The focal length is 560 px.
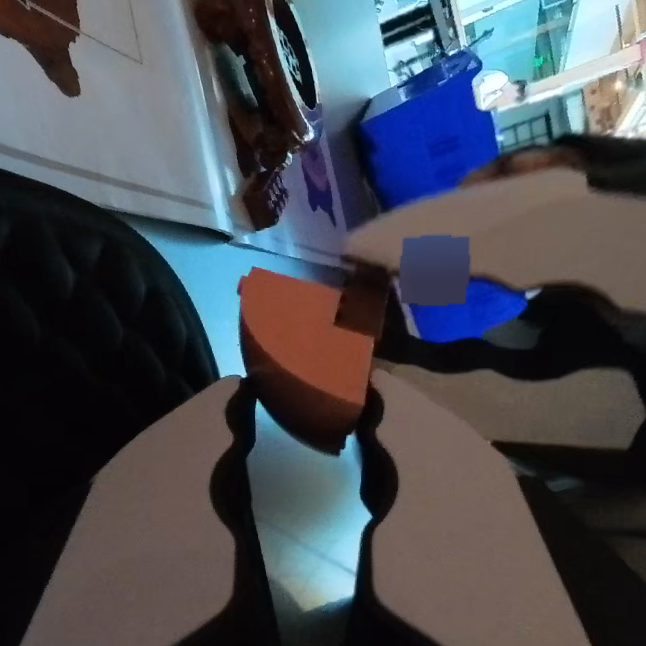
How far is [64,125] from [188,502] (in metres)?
0.11

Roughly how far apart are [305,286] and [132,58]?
0.11 metres

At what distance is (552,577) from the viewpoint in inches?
2.83

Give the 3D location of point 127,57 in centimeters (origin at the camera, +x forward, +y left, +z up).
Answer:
(18.5, 6.0, 7.7)

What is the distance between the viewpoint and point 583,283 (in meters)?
0.14

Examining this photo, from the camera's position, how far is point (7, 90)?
137 mm

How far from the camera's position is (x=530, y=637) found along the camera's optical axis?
63 millimetres

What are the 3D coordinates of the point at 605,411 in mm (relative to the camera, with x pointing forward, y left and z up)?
(157, -78, -27)

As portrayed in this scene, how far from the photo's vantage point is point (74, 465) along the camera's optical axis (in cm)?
10.3

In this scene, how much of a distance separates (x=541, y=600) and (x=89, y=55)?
6.85 inches

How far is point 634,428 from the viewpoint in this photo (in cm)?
15.9

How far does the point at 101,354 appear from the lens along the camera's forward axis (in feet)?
0.39

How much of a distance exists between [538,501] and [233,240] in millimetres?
172

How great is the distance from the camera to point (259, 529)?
19.3 cm

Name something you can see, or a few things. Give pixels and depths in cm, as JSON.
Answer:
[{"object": "small dark brown plastic brick", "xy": [360, 312], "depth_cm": 12.9}, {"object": "orange quarter-round plastic brick plate", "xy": [302, 351], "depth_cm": 11.6}]
